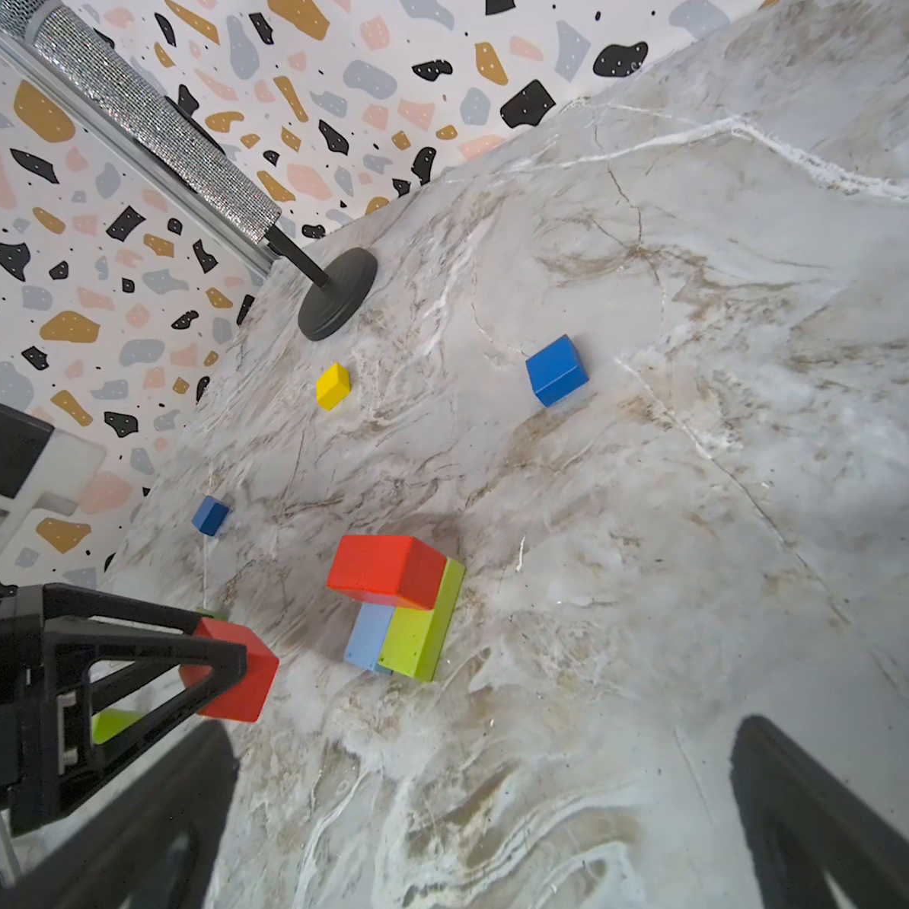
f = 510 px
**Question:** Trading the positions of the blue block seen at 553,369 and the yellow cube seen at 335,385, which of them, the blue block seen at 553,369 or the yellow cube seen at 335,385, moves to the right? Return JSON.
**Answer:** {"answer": "the yellow cube"}

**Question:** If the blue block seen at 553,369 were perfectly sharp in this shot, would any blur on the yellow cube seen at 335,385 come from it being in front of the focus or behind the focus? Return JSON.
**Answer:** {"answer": "behind the focus"}

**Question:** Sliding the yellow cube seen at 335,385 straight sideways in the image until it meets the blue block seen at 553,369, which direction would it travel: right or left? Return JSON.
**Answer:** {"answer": "right"}

